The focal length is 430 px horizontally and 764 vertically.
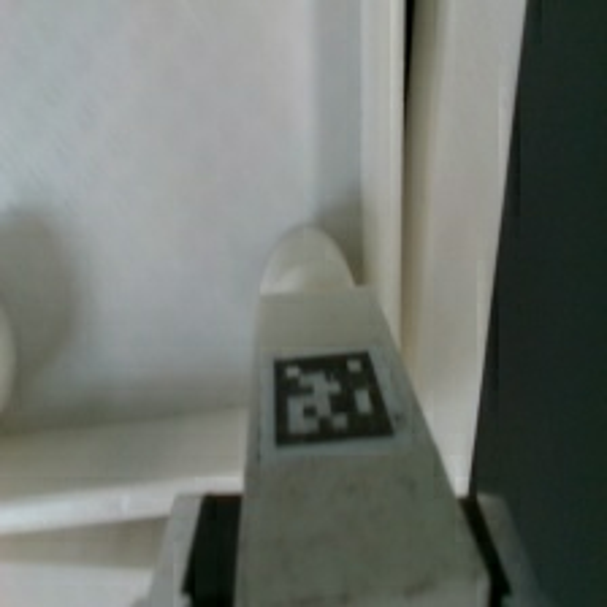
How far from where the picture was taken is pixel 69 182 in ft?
0.44

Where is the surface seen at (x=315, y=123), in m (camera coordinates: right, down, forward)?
(0.002, -0.032, 0.137)

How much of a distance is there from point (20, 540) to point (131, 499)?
0.111 feet

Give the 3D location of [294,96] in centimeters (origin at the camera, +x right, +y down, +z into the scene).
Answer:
(-0.4, -3.6, 13.5)

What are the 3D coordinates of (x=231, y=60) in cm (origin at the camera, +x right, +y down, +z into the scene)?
(-2.3, -4.1, 13.2)

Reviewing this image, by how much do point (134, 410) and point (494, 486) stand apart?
0.443 ft

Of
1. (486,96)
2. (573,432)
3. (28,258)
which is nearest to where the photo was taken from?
(486,96)

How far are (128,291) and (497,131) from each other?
116 mm

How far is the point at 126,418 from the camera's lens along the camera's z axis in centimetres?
15.0

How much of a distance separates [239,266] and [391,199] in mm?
51

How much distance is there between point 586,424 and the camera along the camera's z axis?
16.5cm

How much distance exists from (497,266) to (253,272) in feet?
0.28

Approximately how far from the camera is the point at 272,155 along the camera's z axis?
0.14 m

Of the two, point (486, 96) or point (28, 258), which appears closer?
point (486, 96)

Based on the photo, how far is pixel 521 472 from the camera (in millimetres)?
166

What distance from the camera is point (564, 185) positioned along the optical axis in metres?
0.15

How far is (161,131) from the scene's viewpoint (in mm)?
134

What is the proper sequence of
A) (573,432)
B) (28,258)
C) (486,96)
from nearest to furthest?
(486,96) → (28,258) → (573,432)

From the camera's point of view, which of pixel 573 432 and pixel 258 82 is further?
pixel 573 432

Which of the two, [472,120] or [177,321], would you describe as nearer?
[472,120]

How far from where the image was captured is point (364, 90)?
0.14 m

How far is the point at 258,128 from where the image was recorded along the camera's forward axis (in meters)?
0.14

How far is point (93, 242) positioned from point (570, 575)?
0.20 meters
